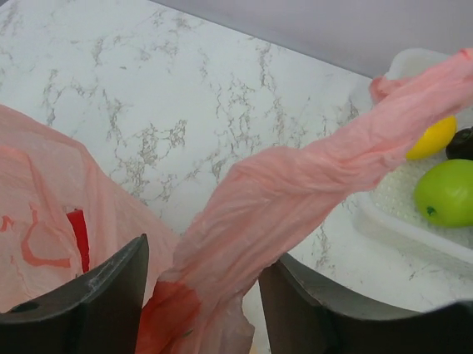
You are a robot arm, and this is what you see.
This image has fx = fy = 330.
Left or right of the gripper: the green apple at pixel (x=444, y=190)? Answer: right
How far am I from the yellow fruit, measured at the fingertips in metres? Leave out the unit. Answer: 0.393
Which way is the plastic bag at pixel (x=276, y=195) from the gripper, left or right? Answer: right
